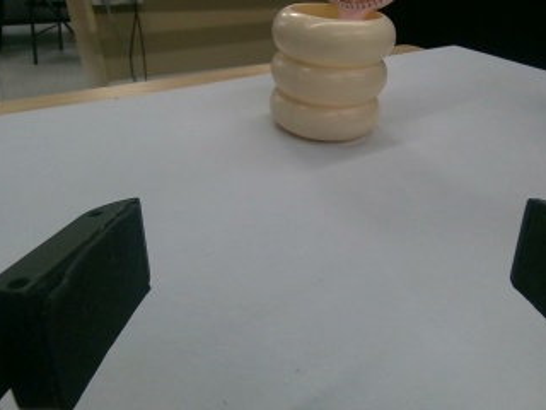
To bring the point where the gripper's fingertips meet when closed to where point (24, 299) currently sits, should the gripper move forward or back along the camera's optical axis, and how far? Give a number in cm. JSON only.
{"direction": "back", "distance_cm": 5.5}

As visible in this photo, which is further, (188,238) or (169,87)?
(169,87)

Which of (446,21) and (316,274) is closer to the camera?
(316,274)

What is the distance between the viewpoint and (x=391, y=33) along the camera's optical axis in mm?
297

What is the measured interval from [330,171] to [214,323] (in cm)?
16.0

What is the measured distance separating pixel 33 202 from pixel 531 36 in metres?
0.875

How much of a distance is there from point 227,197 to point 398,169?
0.142m

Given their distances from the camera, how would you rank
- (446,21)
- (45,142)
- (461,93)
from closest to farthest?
(45,142) → (461,93) → (446,21)

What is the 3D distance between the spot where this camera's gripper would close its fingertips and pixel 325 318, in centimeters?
8.9

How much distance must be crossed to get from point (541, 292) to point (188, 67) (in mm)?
1652

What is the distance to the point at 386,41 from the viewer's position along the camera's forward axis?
29.2 centimetres

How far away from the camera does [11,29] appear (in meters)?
3.390

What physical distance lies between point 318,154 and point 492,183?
0.466 ft

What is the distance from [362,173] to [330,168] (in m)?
0.026

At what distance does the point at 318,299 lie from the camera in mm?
191

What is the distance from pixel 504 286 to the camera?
0.659ft

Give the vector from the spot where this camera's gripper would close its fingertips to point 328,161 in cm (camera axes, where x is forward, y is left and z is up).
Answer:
(19.6, -3.1, 3.8)

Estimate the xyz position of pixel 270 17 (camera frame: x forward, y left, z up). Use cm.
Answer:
(160.6, 1.0, 81.1)

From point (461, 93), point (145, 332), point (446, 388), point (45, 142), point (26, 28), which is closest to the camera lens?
point (446, 388)

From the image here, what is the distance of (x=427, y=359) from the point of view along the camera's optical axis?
0.538 feet

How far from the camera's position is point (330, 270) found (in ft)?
0.681

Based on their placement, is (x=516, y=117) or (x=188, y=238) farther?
(x=516, y=117)

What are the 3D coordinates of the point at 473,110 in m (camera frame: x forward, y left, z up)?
(0.413, -0.230, 0.109)

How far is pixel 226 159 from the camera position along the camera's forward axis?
304 mm

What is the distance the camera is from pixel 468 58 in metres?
0.586

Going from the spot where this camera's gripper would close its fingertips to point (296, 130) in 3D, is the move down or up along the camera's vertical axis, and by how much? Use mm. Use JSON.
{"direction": "up", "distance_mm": 68}

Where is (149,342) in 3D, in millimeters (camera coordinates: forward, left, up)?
(170, 56, -62)
